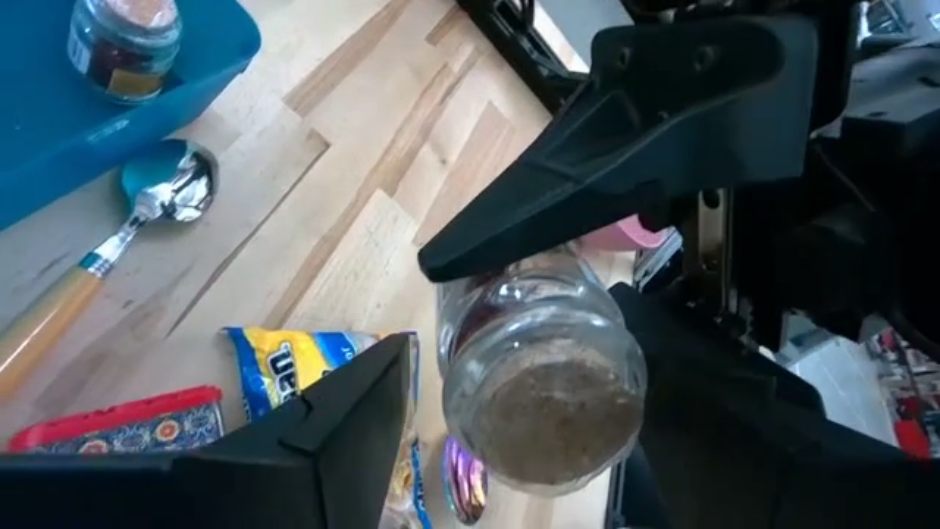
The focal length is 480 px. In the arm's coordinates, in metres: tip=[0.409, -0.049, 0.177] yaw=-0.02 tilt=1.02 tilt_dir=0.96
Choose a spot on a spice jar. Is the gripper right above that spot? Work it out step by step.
Spice jar: pixel (539, 357)
Spot straight below the gripper: (518, 352)
Offset right in the picture ~ -0.019 m, after correcting for the viewing angle (in raw pixels, the point is right of the landing spot)
Offset up in the picture ~ -0.008 m
Picture right, in the arm's axes = (cos(yaw), sin(yaw)) = (cos(-0.02), sin(-0.02)) = (1.000, -0.020)
Picture up, in the arm's axes = (-sin(yaw), cos(yaw)) = (0.020, 1.000)
Move = offset right * picture right + offset up * picture up = -0.019 * (1.000, -0.020) + (-0.008) * (0.020, 1.000) = (-0.019, -0.008) m
Goal = tip + move = (0.409, -0.049) + (-0.019, -0.008) = (0.390, -0.057) m
Length of the move = sqrt((-0.019)**2 + (-0.008)**2) = 0.021 m
Lined up (within 0.02 m)? 0.021 >= 0.02, so no
